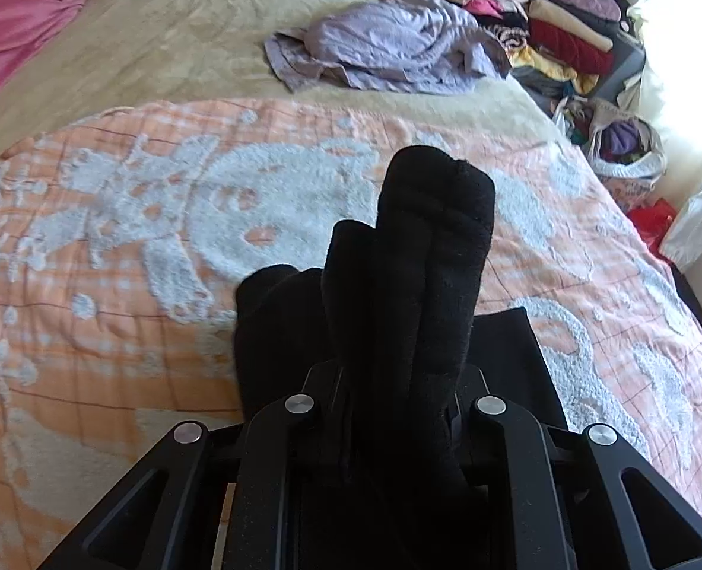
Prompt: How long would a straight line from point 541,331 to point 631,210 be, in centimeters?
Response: about 134.0cm

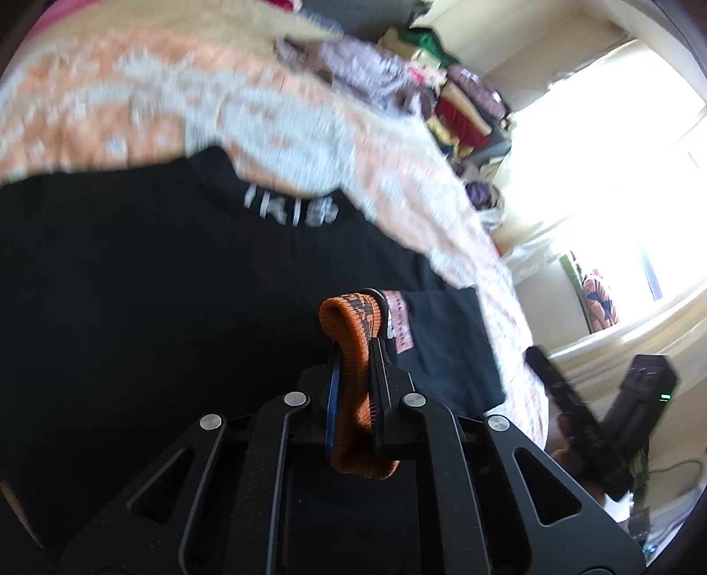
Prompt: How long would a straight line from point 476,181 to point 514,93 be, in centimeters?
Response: about 104.2cm

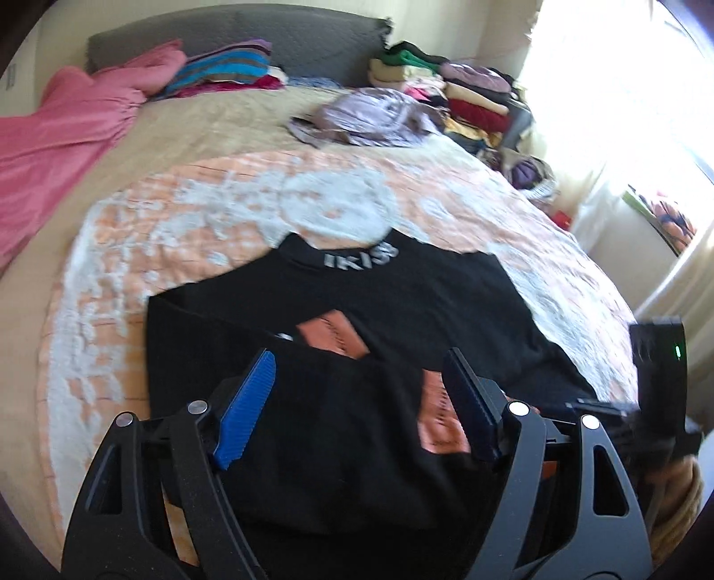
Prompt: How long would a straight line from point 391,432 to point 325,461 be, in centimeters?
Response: about 5.1cm

